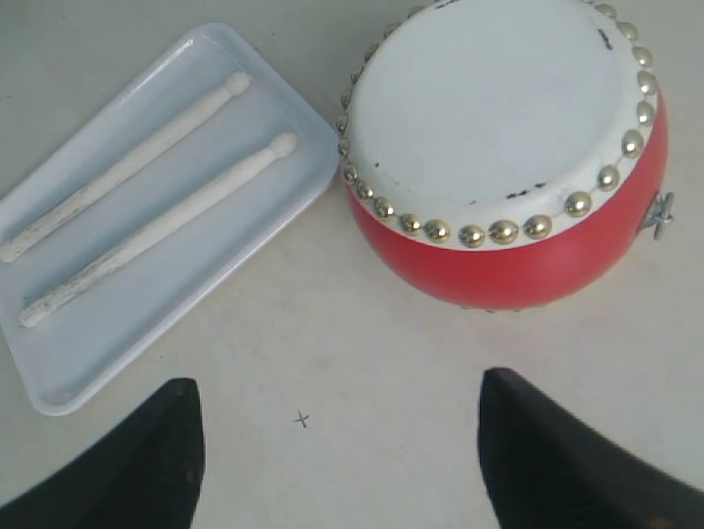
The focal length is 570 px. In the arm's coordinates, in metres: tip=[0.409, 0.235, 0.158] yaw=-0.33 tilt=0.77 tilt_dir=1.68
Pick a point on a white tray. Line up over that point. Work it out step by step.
White tray: pixel (67, 357)
Where the gripper would land: (464, 438)
Gap right in the picture ≈ -0.257 m
Gap up in the picture ≈ 0.049 m
Picture right, in the arm's axes = (cos(yaw), sin(yaw)) = (cos(-0.33), sin(-0.33)) = (0.946, -0.324)
Picture up, in the arm's axes = (-sin(yaw), cos(yaw)) = (0.324, 0.946)
Move = gap right × picture right + gap up × picture up = -0.257 × (0.946, -0.324) + 0.049 × (0.324, 0.946) = (-0.227, 0.130) m
New position = tip + move = (0.409, 0.235) + (-0.227, 0.130) = (0.182, 0.365) m
Length of the move = √((-0.227)² + 0.130²) = 0.262 m
Lined up before the move (within 0.02 m)? 0.262 ≥ 0.02, so no
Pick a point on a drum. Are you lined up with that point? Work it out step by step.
Drum: pixel (503, 124)
Where the gripper would land: (464, 438)
Gap right in the picture ≈ 0.035 m
Gap up in the picture ≈ 0.107 m
Picture right, in the arm's axes = (cos(yaw), sin(yaw)) = (cos(-0.33), sin(-0.33)) = (0.946, -0.324)
Picture up, in the arm's axes = (-sin(yaw), cos(yaw)) = (0.324, 0.946)
Move = gap right × picture right + gap up × picture up = 0.035 × (0.946, -0.324) + 0.107 × (0.324, 0.946) = (0.068, 0.090) m
New position = tip + move = (0.409, 0.235) + (0.068, 0.090) = (0.477, 0.325) m
Length of the move = √(0.068² + 0.090²) = 0.113 m
Lined up (within 0.02 m)? 0.113 ≥ 0.02, so no
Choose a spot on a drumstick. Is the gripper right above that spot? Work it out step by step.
Drumstick: pixel (235, 86)
Where the gripper would land: (464, 438)
Gap right in the picture ≈ -0.145 m
Gap up in the picture ≈ 0.233 m
Picture right, in the arm's axes = (cos(yaw), sin(yaw)) = (cos(-0.33), sin(-0.33)) = (0.946, -0.324)
Picture up, in the arm's axes = (-sin(yaw), cos(yaw)) = (0.324, 0.946)
Move = gap right × picture right + gap up × picture up = -0.145 × (0.946, -0.324) + 0.233 × (0.324, 0.946) = (-0.062, 0.267) m
New position = tip + move = (0.409, 0.235) + (-0.062, 0.267) = (0.347, 0.502) m
Length of the move = √((-0.062)² + 0.267²) = 0.274 m
Lined up (within 0.02 m)? 0.274 ≥ 0.02, so no
